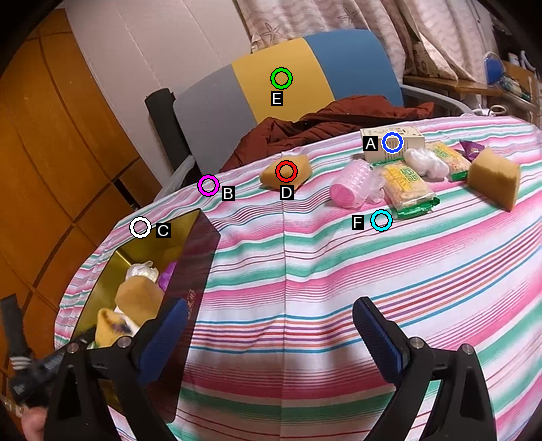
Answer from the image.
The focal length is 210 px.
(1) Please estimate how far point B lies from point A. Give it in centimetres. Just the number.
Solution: 40
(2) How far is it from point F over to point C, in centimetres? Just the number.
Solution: 59
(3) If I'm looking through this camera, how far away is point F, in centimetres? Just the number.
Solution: 20
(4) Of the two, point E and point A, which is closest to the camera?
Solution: point A
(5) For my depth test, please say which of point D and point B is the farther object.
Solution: point B
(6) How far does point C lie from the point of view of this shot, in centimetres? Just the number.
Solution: 52
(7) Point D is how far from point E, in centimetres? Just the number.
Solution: 75
